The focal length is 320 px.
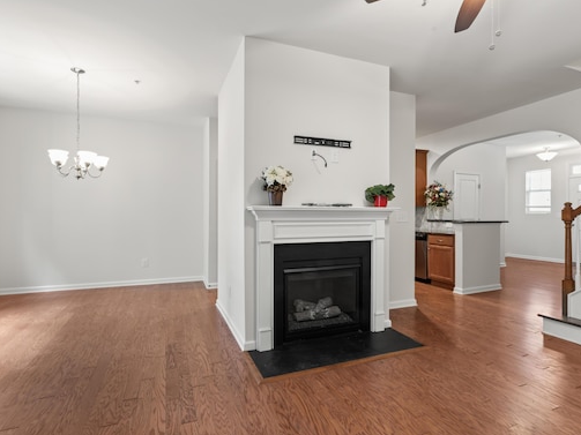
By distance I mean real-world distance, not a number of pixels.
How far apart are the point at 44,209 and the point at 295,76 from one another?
4497 mm

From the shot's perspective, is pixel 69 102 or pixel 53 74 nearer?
pixel 53 74

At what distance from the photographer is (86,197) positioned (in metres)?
5.18

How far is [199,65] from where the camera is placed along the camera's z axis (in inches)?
135

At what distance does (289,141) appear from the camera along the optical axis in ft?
9.97

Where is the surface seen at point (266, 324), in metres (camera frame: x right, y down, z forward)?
(-0.22, 0.96, 2.92)

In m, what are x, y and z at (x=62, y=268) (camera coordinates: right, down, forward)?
(-3.60, 0.79, 5.11)

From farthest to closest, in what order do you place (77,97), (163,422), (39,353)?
(77,97), (39,353), (163,422)

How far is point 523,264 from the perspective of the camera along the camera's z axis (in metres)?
7.86

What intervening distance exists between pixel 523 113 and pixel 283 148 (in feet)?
13.2

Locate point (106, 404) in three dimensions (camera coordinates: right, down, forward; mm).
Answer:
(-1204, 1224, 2146)

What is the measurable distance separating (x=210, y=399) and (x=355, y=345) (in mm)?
1393

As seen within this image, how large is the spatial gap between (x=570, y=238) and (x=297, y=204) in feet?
10.0

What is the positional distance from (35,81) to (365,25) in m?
3.90

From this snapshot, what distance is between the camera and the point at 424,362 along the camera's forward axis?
8.82 ft

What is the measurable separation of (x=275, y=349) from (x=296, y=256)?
2.77 feet

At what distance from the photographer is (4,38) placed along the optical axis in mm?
2881

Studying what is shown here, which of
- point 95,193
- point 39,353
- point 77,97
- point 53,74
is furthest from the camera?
point 95,193

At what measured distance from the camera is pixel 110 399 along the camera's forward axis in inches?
86.5

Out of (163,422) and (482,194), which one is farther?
(482,194)

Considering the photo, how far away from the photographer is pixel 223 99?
12.8 ft

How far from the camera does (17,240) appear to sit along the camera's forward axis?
4.90 m

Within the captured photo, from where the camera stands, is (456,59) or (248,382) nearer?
(248,382)
